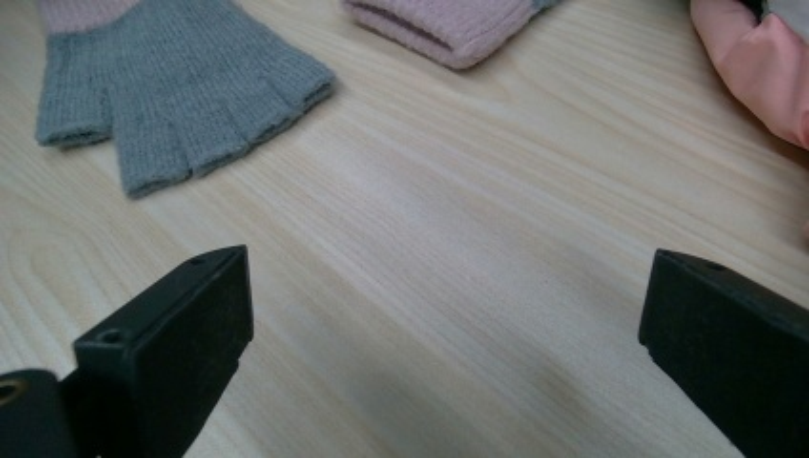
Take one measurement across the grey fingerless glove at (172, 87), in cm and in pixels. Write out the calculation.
Physical size ≈ 11.0 cm
Endpoints: (37, 139), (289, 44)
Size in the image = sqrt((289 - 37)^2 + (139 - 44)^2) = 269 px
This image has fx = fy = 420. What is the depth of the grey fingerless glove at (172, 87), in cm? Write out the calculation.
Depth = focal length * physical size / size in the image = 420 * 11.0 / 269 = 17.2 cm
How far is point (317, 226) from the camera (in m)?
0.150
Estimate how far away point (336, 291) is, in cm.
13.8
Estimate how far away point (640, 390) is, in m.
0.118
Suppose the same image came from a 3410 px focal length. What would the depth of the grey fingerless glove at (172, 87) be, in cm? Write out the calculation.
Depth = focal length * physical size / size in the image = 3410 * 11.0 / 269 = 139.4 cm
